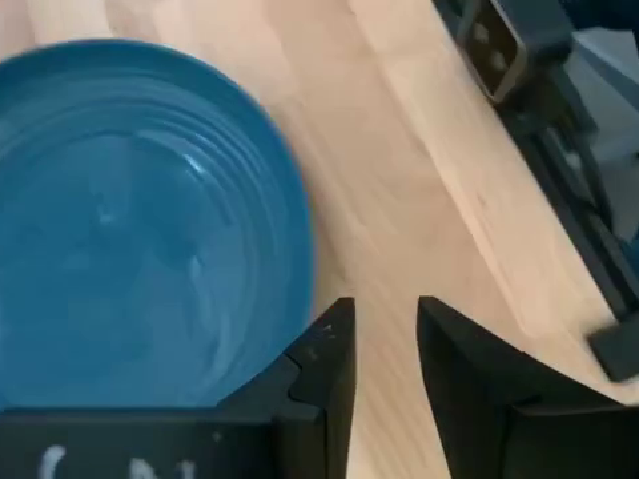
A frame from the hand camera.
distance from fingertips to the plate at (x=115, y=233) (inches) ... 7.5
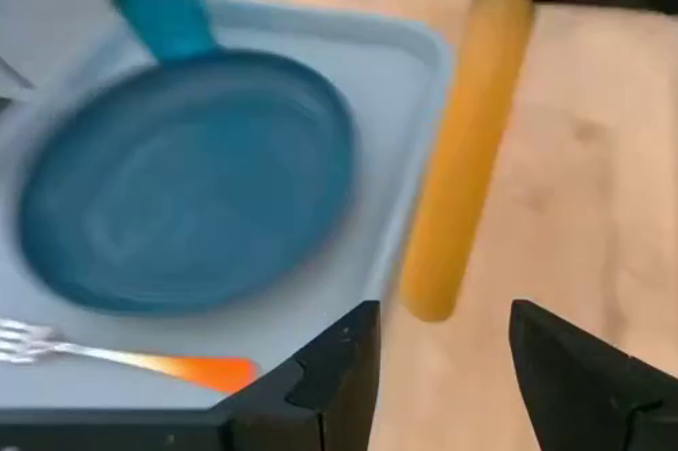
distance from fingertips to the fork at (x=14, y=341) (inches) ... 12.8
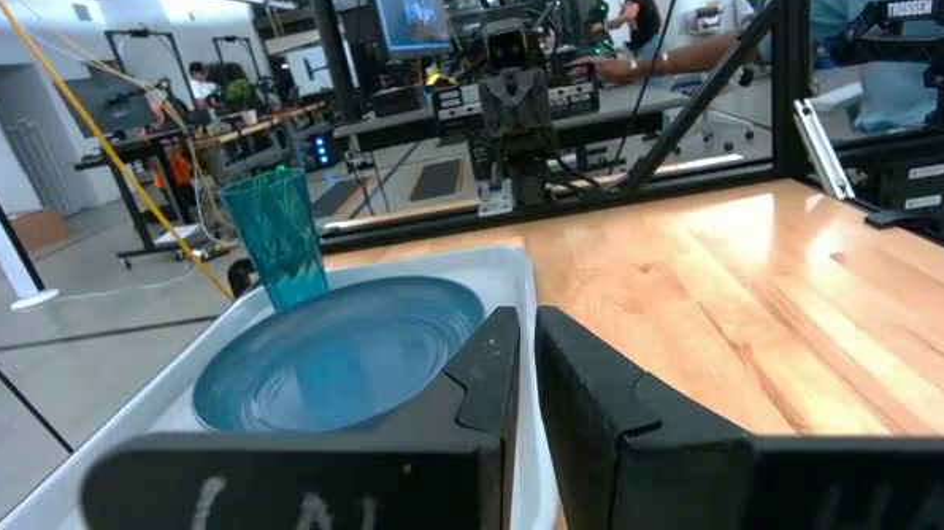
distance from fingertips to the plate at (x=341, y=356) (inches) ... 16.0
